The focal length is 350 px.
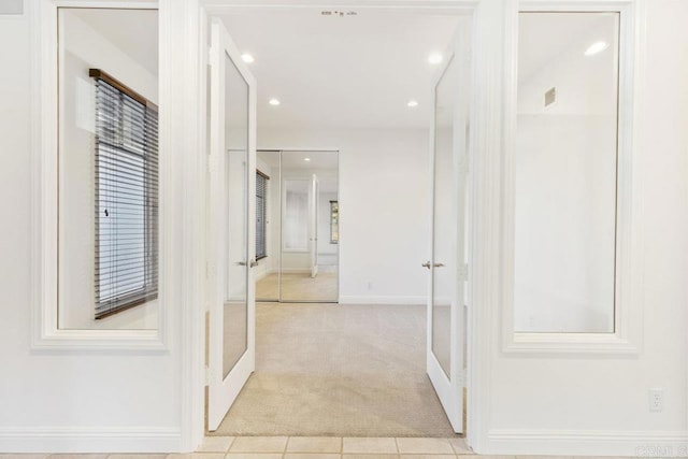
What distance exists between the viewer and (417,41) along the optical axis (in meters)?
2.83

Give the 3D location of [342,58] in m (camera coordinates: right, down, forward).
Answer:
(-0.01, -1.51, 3.11)

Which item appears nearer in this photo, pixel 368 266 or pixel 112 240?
pixel 112 240

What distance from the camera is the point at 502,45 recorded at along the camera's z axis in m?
1.81

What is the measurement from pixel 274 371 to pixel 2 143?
2.26 m

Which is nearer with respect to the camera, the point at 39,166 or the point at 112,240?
the point at 39,166

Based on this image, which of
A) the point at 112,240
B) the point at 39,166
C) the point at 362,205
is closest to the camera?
the point at 39,166

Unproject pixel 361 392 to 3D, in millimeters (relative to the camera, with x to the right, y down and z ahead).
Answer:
(127, 1171, 2525)

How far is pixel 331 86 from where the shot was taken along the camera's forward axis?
12.3 ft

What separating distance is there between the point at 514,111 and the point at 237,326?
2191 mm

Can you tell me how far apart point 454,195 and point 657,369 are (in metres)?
1.38

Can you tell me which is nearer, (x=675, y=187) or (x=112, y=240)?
(x=675, y=187)

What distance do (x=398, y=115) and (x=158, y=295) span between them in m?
3.78

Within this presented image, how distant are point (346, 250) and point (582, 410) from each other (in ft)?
12.5

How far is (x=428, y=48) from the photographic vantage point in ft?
9.69

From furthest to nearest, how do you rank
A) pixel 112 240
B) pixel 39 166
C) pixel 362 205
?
1. pixel 362 205
2. pixel 112 240
3. pixel 39 166

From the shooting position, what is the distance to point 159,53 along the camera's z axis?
5.95 feet

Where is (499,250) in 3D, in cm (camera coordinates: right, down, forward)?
(80, 11, 182)

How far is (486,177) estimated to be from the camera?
1.82 metres

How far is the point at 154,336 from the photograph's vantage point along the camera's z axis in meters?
1.84

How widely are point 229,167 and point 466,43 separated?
1.66m

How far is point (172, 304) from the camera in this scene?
183 centimetres

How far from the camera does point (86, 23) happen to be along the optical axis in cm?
202
